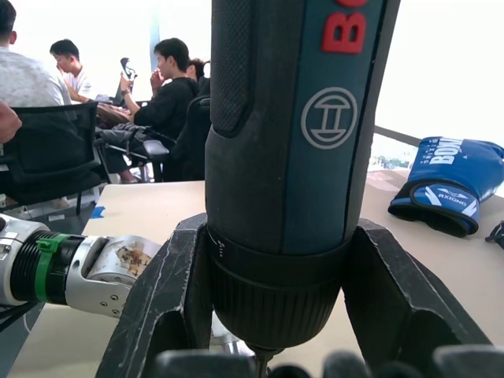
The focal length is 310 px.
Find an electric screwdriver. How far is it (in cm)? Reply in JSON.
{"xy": [298, 64], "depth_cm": 5.5}
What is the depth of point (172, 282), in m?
0.061
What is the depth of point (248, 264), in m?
0.070
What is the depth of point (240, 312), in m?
0.078
